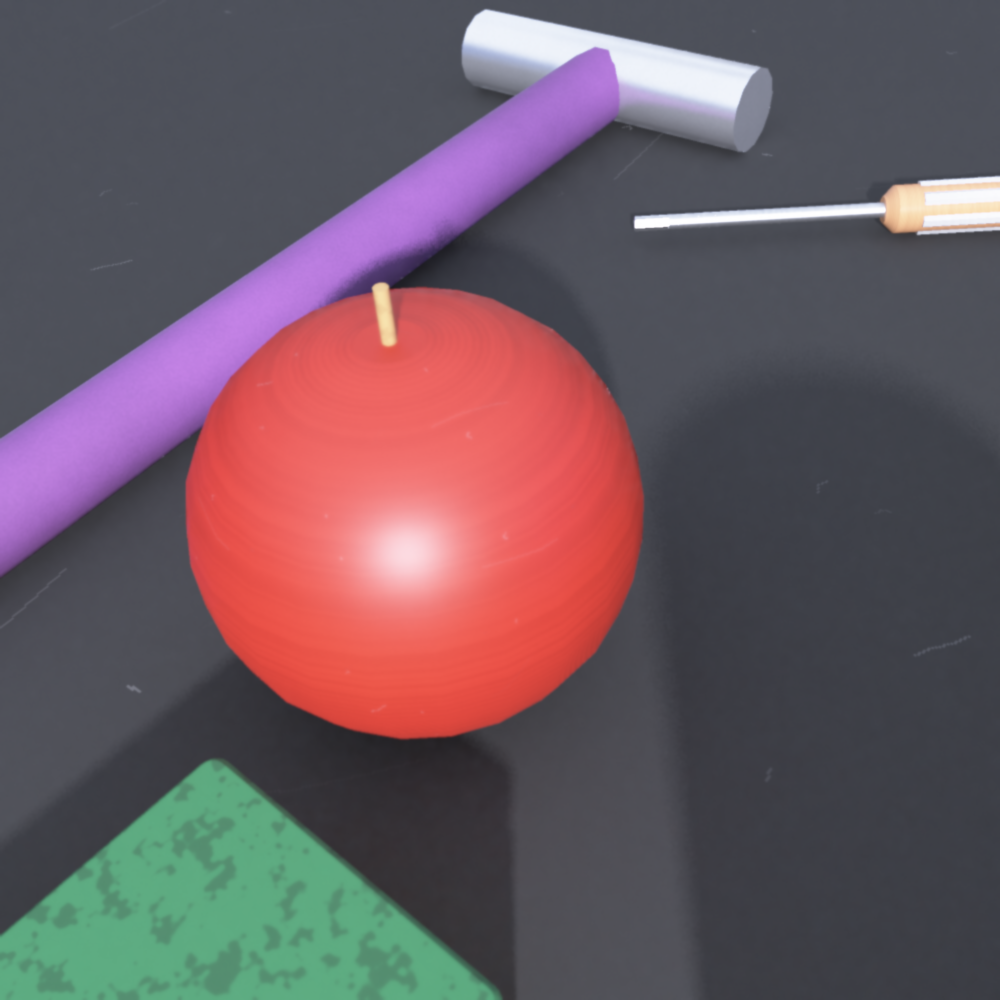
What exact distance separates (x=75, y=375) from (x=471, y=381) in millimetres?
177

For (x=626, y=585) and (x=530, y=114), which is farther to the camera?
(x=530, y=114)

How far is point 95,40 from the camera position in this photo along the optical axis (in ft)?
1.614

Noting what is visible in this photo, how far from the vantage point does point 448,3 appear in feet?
1.622

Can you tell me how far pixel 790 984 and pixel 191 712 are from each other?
0.401 ft

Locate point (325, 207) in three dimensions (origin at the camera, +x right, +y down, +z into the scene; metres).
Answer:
(-0.057, -0.095, 0.372)

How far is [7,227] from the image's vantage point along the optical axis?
377mm

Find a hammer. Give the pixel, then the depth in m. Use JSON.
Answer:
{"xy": [366, 251], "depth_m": 0.311}

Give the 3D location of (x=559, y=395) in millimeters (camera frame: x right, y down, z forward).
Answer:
(10, -17, 184)

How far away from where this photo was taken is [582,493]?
18.1cm

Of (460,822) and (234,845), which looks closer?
(234,845)

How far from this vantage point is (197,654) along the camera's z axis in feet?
0.783

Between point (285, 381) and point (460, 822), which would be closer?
point (285, 381)

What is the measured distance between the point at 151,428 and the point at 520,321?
11.3 cm

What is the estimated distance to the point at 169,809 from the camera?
0.565 feet

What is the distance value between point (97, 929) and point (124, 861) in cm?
1.0

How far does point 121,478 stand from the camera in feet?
0.875

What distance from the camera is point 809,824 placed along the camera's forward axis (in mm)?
201
